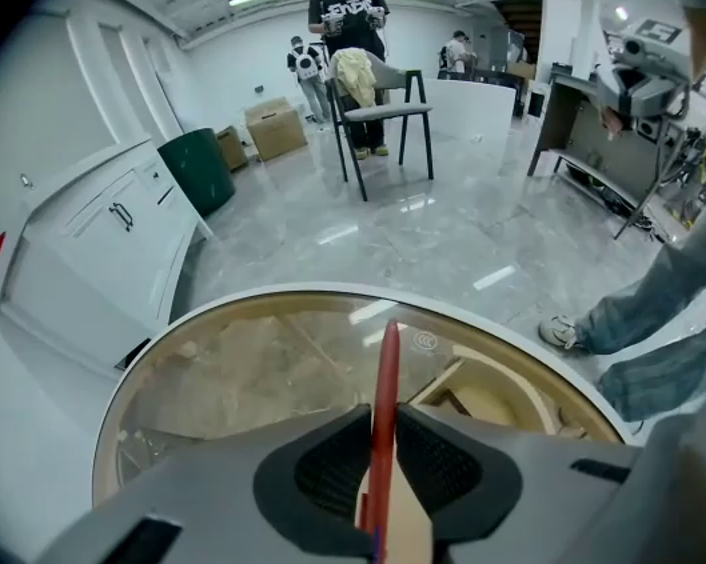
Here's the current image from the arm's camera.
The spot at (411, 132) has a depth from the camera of 1.93 m.
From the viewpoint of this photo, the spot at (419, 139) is 1.74 m away.
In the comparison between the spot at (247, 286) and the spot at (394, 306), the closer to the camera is the spot at (394, 306).
